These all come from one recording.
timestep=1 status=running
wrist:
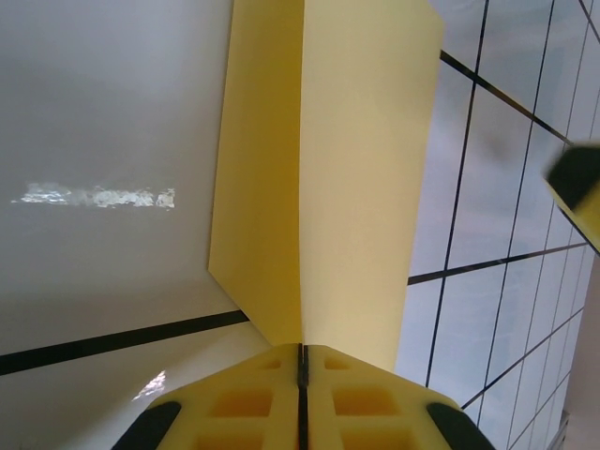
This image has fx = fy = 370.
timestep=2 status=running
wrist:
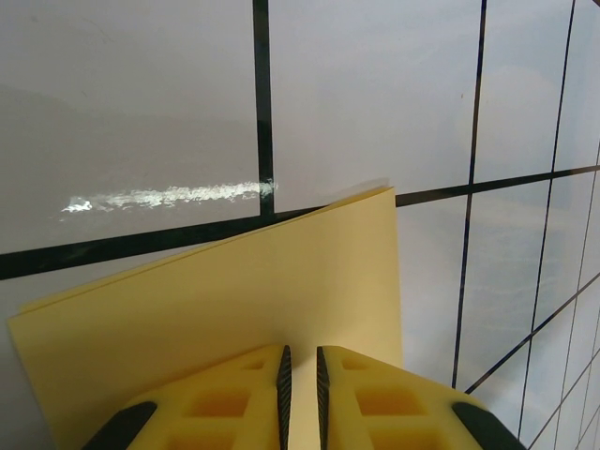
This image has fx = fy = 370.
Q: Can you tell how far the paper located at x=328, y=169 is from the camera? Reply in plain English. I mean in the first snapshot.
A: The paper located at x=328, y=169 lies at roughly 4.7 inches from the camera.
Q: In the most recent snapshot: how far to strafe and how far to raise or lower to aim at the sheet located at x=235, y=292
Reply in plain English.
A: For a straight-on approach to the sheet located at x=235, y=292, shift the end effector 0.6 inches to the left and 0.9 inches up.
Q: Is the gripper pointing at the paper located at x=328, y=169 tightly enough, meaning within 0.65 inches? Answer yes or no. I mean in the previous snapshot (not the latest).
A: No.
